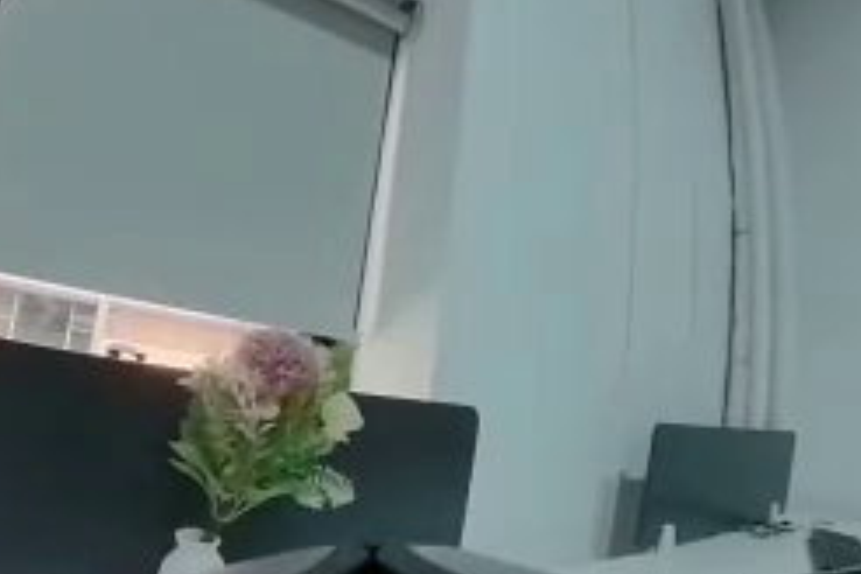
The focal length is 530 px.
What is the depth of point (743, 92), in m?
1.334
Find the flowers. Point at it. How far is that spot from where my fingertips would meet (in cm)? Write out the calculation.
Where the fingertips would meet: at (401, 537), depth ≈ 11.0 cm
Flowers: at (264, 425), depth ≈ 39.6 cm
Forward = object depth - fingertip depth = 39.6 - 11.0 = 28.6 cm
Right of the fingertips ≈ -8.6 cm
Down from the fingertips ≈ 4.7 cm
Distance = √(forward² + right² + down²) = √(28.6² + (-8.6)² + 4.7²) = 30.2 cm
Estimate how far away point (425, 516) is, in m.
0.618
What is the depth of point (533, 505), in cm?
83.9
